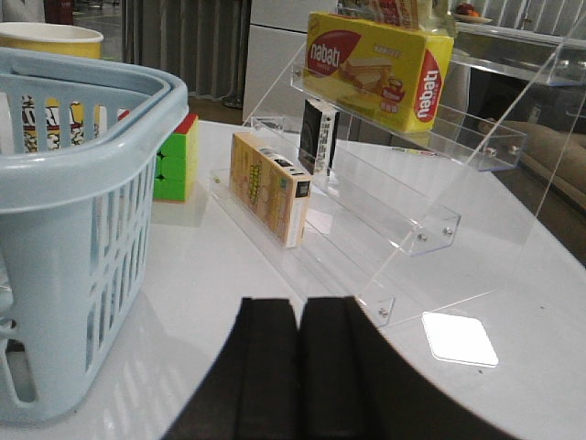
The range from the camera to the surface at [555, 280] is 52 cm.
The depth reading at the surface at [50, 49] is 49 cm.
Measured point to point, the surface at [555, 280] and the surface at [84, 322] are 50 cm apart.
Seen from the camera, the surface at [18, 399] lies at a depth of 26 cm.
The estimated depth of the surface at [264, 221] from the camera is 52 cm.
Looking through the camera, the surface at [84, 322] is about 26 cm away.
